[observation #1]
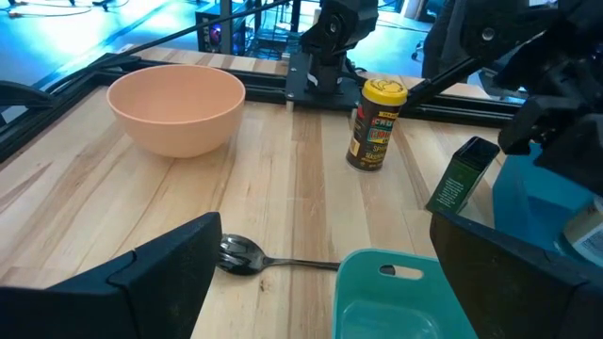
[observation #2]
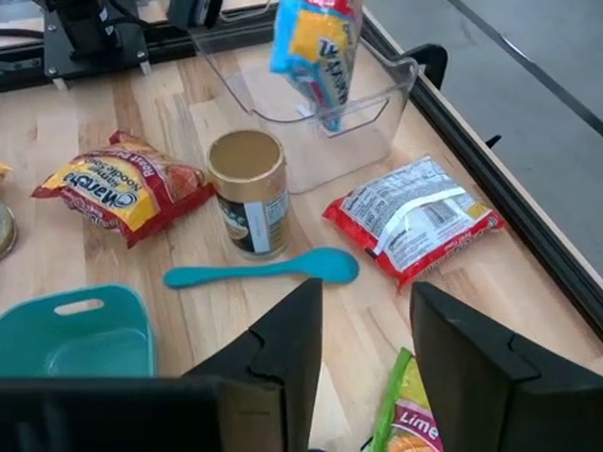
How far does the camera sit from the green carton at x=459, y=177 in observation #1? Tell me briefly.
30.5 cm or so.
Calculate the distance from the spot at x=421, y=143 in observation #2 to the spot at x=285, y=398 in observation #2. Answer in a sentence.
They're about 45.9 cm apart.
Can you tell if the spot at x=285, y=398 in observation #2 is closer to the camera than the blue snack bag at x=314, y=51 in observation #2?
Yep.
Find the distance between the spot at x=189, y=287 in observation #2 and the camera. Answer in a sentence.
I'd say 37.5 cm.
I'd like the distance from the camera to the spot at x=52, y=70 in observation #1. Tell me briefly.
Maybe 235.2 cm.
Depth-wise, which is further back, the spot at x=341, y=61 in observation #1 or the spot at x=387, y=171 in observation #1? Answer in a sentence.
The spot at x=341, y=61 in observation #1 is the farther one.
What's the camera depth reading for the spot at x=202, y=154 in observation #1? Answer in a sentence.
I'd say 35.7 cm.
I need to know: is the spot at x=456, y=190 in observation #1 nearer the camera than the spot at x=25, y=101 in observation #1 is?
Yep.
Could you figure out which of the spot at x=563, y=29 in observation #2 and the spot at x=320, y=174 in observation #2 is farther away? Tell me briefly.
the spot at x=563, y=29 in observation #2
